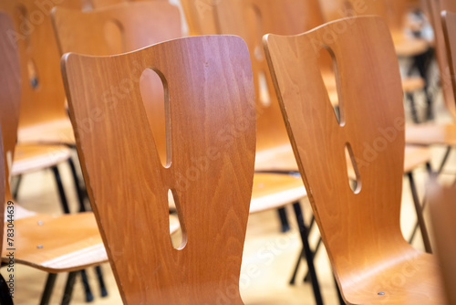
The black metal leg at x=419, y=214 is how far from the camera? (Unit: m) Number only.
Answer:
2.54
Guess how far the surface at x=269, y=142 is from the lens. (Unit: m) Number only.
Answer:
2.95
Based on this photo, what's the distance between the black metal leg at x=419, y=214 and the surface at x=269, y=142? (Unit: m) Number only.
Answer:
0.61
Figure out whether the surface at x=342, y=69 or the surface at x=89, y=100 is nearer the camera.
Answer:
surface at x=89, y=100
